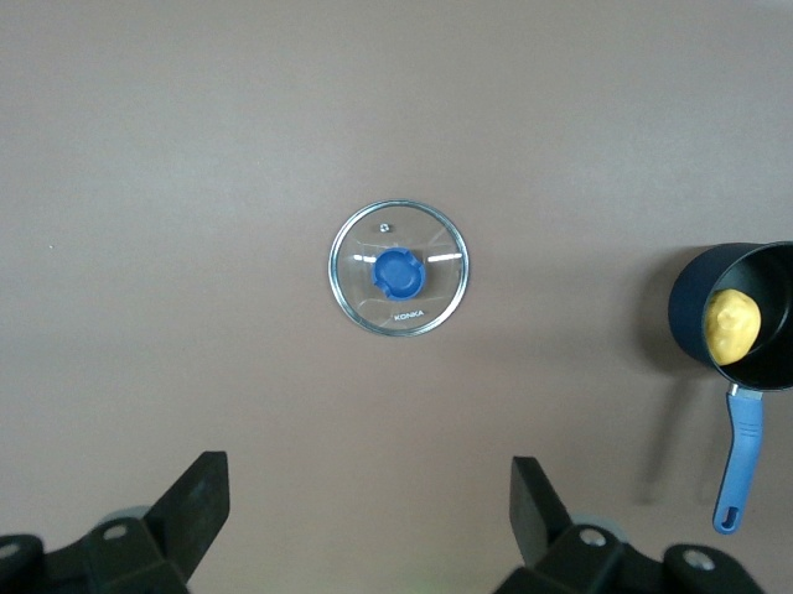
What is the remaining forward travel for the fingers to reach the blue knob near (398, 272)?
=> About 38.6 cm, forward only.
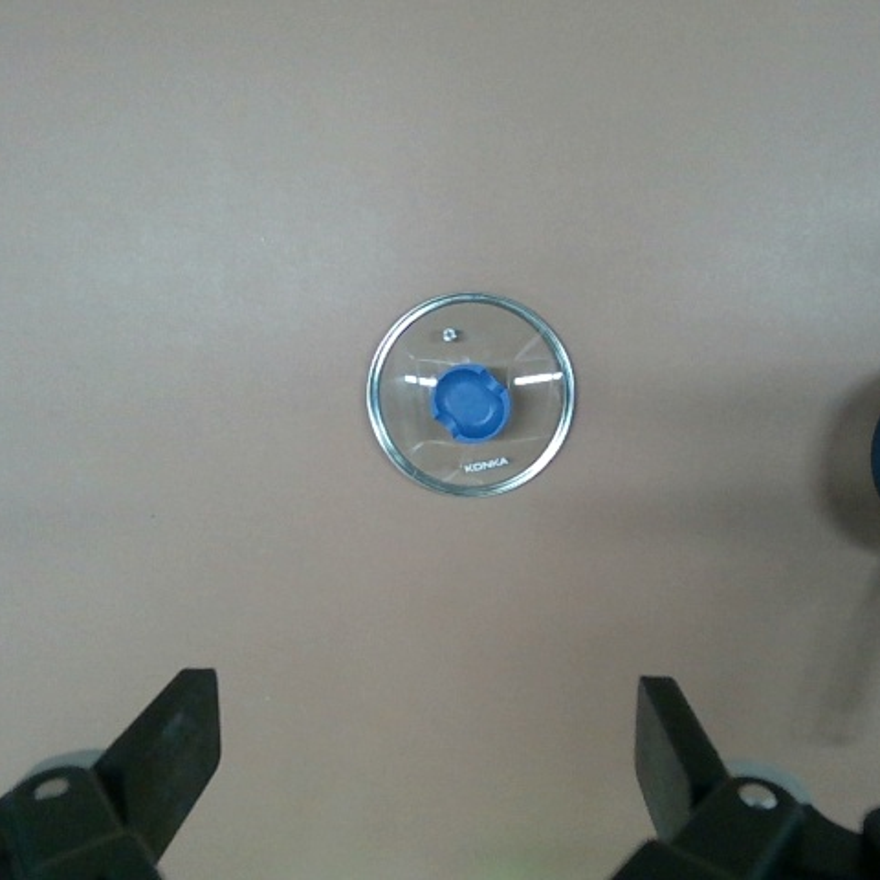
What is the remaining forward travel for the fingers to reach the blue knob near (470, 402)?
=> About 38.4 cm, forward only.
